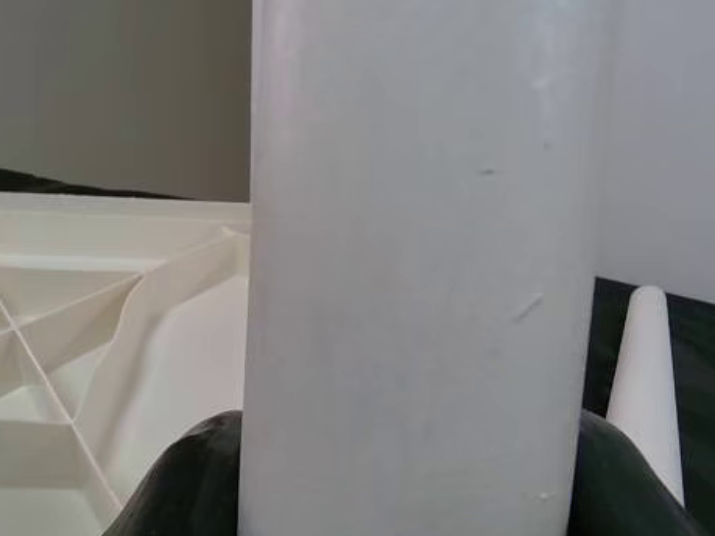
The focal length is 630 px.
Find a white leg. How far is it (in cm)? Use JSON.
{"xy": [421, 273], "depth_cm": 5.6}
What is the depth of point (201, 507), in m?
0.065
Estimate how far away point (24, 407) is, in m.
0.264
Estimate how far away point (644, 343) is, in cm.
34.3
